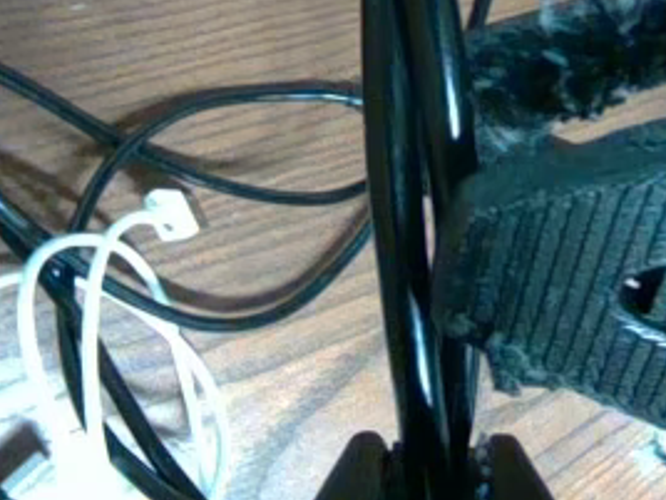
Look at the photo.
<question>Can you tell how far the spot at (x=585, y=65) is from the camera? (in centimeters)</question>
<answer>It's roughly 8.3 cm from the lens.</answer>
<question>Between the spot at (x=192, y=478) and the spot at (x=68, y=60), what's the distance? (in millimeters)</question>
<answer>It comes to 129 mm.</answer>
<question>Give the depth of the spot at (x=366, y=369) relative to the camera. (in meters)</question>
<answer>I'd estimate 0.288 m.</answer>
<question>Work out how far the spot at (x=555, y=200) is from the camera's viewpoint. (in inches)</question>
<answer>2.3 in, roughly.</answer>
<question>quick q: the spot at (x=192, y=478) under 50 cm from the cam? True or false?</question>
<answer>True.</answer>
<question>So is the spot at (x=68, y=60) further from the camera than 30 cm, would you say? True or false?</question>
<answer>False.</answer>
